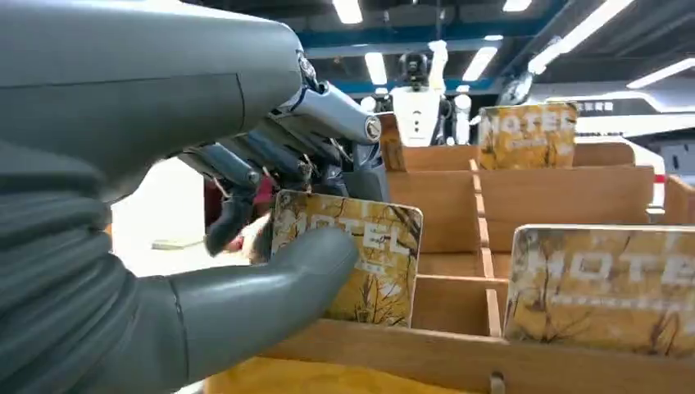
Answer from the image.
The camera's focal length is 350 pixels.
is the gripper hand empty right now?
No, it's holding a yellowish card.
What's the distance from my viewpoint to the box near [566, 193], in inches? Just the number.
7.8
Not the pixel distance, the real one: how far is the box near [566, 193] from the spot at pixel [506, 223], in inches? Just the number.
1.4
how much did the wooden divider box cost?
The photo can't tell me what it cost.
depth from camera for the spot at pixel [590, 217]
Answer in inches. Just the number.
7.9
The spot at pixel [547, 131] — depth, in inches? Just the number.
7.8
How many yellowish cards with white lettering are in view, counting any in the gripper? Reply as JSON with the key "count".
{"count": 3}
